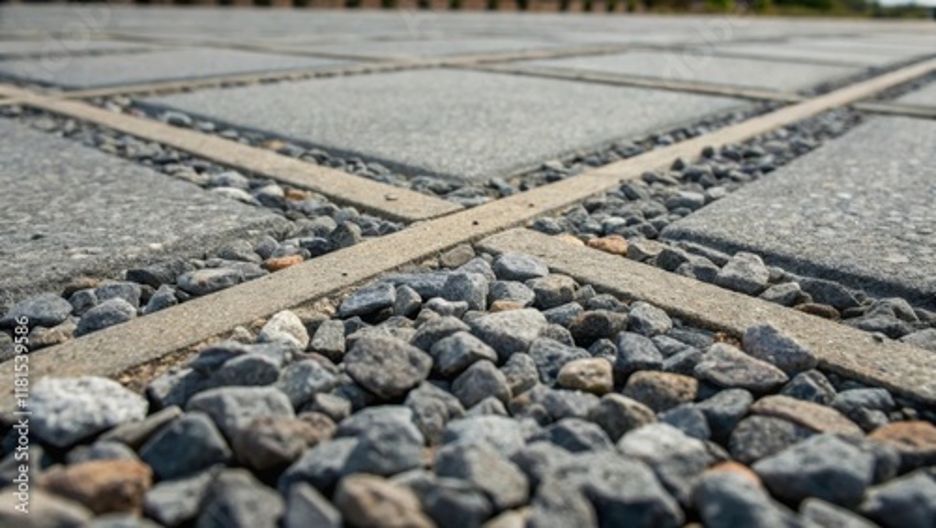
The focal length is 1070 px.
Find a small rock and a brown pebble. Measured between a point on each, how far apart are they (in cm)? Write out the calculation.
Small rock: pixel (819, 472), depth ≈ 36.6 cm
Brown pebble: pixel (102, 484), depth ≈ 35.5 cm
Offset in the image plane ≈ 24.1 cm
Depth offset = 36.6 − 35.5 = 1.1 cm
Total distance = √(offset in the image plane² + depth offset²) = √(24.1² + 1.1²) = 24.1 cm
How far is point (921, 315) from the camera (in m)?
0.459
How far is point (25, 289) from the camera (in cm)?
46.1
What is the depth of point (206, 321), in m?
0.438
